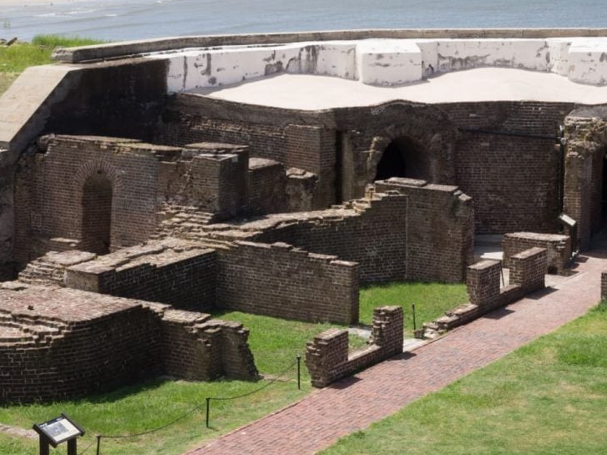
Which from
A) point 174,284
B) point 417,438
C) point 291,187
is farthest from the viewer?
point 291,187

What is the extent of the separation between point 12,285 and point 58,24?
49744 mm

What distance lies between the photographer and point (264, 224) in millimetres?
27235

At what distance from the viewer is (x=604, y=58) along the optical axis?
34.2 meters

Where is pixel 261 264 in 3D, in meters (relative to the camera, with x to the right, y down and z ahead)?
(-0.69, 0.61, 26.04)

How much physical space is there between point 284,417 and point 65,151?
1197cm

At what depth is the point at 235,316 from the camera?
84.9 ft

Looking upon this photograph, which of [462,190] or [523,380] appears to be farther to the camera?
[462,190]

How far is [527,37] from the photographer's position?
37.4m

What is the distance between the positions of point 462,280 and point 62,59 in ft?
33.8

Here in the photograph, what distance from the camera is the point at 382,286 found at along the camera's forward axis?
28343mm

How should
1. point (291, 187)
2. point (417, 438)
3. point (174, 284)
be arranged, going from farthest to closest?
point (291, 187), point (174, 284), point (417, 438)

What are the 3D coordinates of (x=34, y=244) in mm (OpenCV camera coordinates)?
(-5292, 329, 30814)

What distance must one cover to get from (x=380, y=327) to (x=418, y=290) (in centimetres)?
571

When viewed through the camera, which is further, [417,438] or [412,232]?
[412,232]

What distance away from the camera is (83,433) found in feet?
59.2

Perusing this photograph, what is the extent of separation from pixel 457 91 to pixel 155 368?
1355cm

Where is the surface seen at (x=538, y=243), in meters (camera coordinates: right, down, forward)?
(4.29, 0.29, 28.60)

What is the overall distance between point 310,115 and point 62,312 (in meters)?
11.2

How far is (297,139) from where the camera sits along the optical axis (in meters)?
31.7

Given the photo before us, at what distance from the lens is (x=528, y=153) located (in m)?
32.3

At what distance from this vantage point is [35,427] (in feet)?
57.9
